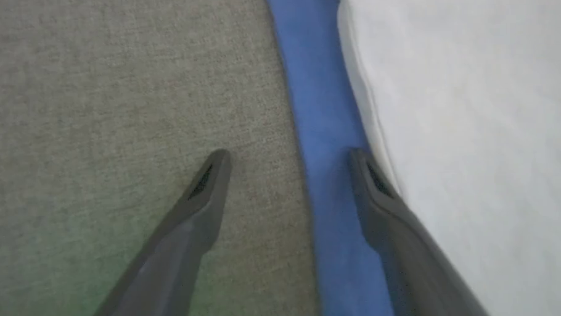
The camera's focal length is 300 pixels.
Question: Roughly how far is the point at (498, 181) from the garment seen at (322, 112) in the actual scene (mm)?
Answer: 65 mm

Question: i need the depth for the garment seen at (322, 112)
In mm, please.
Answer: 98 mm

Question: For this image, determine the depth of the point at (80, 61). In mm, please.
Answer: 87 mm

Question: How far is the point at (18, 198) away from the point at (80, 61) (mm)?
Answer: 42 mm

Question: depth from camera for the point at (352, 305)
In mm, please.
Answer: 91 mm

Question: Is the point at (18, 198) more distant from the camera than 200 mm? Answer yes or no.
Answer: no

